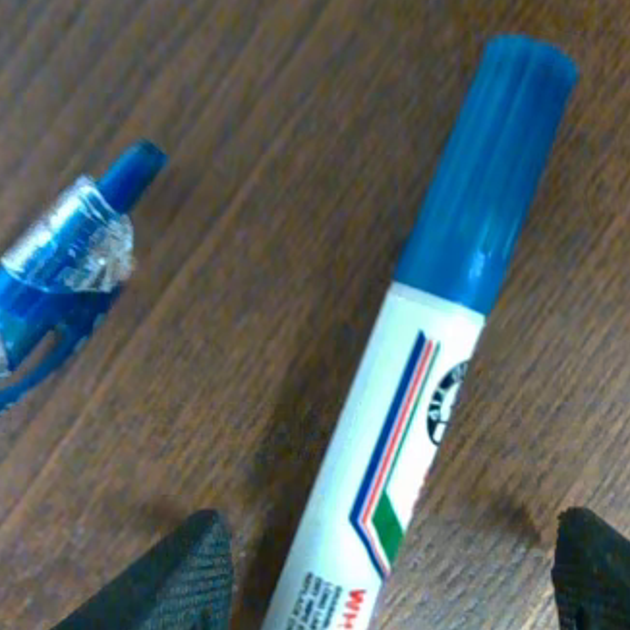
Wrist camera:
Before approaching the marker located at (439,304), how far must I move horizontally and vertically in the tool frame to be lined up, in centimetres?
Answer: right: 0.7 and up: 3.5
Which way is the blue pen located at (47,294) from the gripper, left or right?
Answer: left
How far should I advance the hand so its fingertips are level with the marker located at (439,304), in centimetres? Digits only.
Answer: 1.0
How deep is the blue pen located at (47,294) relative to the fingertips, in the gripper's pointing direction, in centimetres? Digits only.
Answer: 1.6
